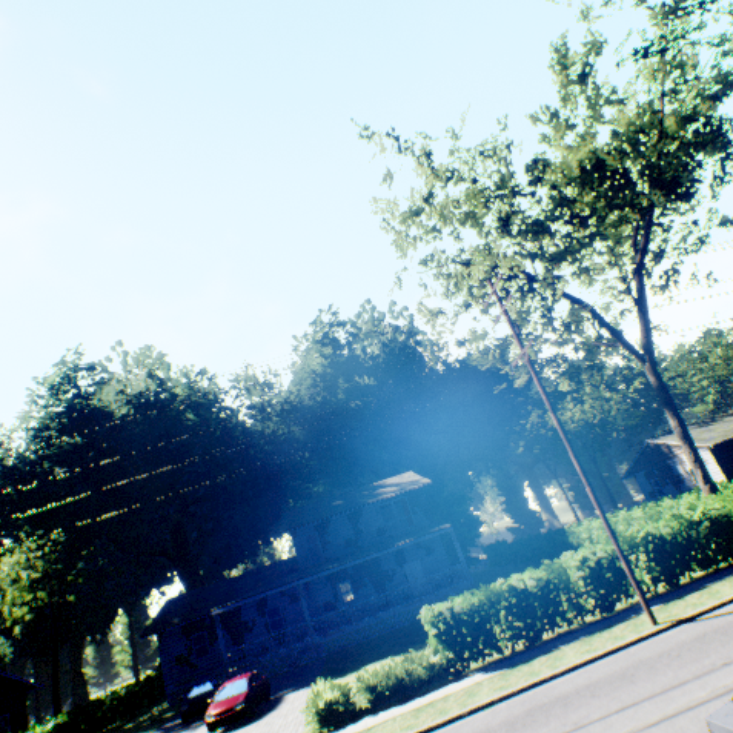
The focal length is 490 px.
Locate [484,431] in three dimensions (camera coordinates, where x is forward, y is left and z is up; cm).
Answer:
(6174, -1512, -857)

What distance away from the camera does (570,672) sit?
12.2 metres

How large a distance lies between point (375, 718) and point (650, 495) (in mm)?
38021

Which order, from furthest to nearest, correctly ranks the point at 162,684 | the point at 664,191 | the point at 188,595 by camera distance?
the point at 162,684
the point at 188,595
the point at 664,191

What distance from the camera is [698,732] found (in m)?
7.32

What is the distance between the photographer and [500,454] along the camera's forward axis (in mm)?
63389

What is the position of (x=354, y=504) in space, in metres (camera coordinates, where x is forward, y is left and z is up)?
(35.51, 0.87, -10.32)

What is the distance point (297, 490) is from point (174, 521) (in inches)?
627

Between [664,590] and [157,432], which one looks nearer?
[664,590]

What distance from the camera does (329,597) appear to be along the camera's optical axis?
33.3 metres

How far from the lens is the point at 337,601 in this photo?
109 ft

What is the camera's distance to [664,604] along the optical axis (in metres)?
14.8

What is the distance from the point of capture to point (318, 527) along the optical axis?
35.3 meters

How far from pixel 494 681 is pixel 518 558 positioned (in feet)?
139

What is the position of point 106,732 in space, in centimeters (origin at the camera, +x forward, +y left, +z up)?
(3506, 1889, -2683)

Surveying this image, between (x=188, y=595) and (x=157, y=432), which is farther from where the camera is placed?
(x=157, y=432)

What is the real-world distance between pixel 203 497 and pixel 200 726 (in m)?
26.8

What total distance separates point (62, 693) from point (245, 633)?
68.1 m

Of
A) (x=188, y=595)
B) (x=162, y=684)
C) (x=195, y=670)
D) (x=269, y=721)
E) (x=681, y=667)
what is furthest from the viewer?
(x=162, y=684)

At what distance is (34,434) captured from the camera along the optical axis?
48247 millimetres

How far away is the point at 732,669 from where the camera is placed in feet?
29.6

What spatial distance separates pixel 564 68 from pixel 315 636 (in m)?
30.5

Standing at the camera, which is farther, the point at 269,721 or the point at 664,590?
the point at 269,721
